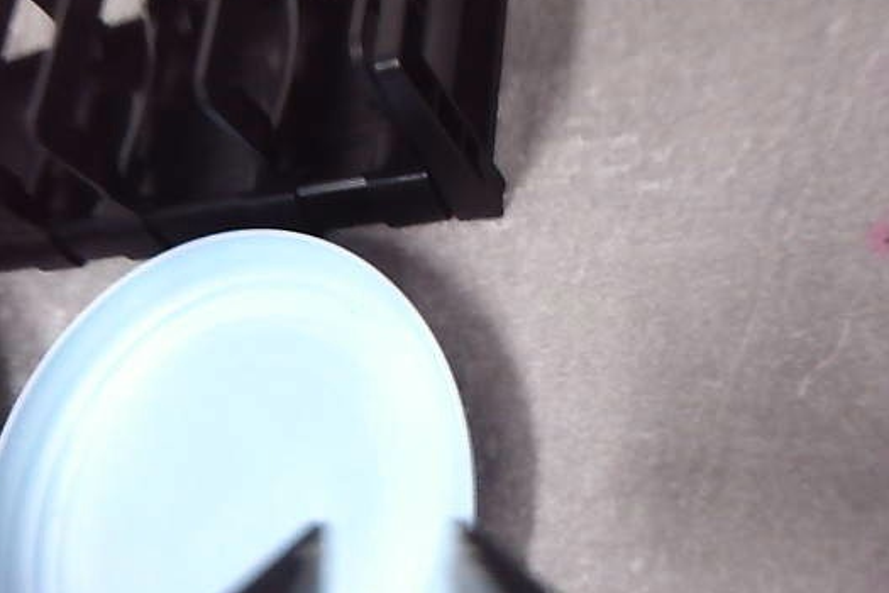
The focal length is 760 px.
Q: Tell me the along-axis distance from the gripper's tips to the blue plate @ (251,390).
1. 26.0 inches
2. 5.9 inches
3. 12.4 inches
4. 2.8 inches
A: 2. 5.9 inches
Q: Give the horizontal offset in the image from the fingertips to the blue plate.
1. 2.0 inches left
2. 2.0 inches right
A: 1. 2.0 inches left
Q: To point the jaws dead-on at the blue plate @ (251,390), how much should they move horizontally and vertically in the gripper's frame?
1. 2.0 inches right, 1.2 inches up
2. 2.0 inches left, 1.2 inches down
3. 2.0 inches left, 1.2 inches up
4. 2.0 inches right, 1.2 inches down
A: 2. 2.0 inches left, 1.2 inches down
